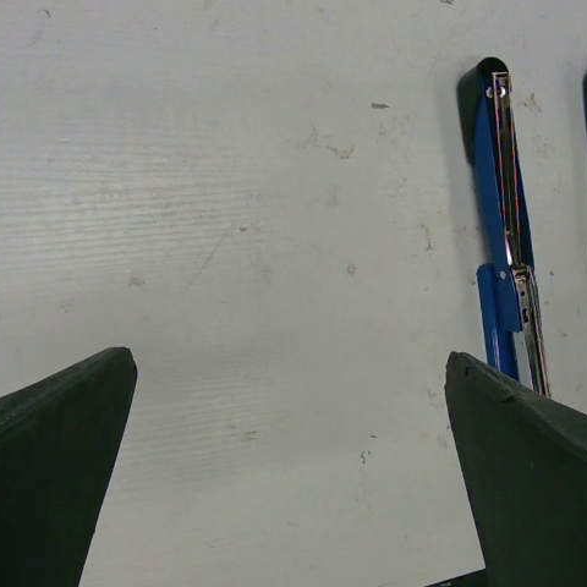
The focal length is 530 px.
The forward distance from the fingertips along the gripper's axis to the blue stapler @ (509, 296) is 155mm.
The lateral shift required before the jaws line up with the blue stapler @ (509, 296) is 145mm to the right.
